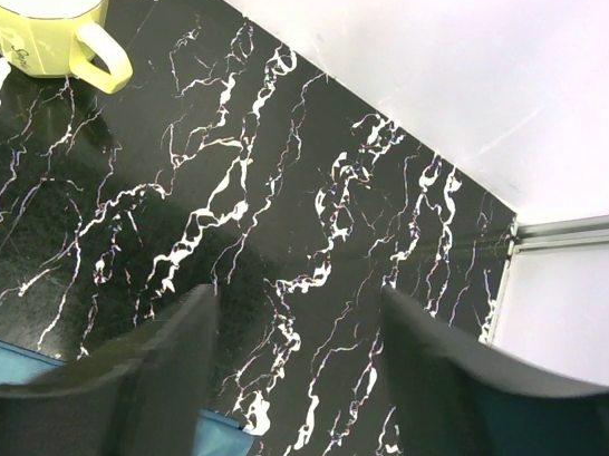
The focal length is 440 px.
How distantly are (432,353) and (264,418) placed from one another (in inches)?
13.73

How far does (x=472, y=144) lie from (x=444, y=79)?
0.11 meters

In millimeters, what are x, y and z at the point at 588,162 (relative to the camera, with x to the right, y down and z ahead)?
(303, -70, 466)

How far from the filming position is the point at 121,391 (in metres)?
0.07

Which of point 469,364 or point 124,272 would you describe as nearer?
point 469,364

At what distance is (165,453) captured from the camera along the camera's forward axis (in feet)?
0.32

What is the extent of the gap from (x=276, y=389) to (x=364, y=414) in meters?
0.11

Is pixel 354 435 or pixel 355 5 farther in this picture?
pixel 354 435

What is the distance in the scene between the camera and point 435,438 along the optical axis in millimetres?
91

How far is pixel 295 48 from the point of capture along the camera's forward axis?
0.47 meters

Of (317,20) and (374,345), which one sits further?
(374,345)

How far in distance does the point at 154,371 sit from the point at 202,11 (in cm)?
41.6

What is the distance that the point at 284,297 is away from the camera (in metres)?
0.43

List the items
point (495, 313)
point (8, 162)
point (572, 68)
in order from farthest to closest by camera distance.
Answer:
point (495, 313) > point (572, 68) > point (8, 162)

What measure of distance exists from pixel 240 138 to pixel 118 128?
0.11 meters

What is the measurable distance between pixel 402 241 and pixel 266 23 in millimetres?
275

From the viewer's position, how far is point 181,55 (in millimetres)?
408

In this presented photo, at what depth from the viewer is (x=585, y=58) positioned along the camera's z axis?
35.9 centimetres

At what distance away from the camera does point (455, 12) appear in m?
0.36

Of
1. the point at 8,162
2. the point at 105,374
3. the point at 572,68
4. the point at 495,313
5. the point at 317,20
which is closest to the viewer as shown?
the point at 105,374

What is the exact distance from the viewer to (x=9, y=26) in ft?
0.86

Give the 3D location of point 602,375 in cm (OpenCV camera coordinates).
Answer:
(32.5, 16.0, 46.9)

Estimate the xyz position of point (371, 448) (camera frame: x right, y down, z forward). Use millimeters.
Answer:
(71, 231, 450)
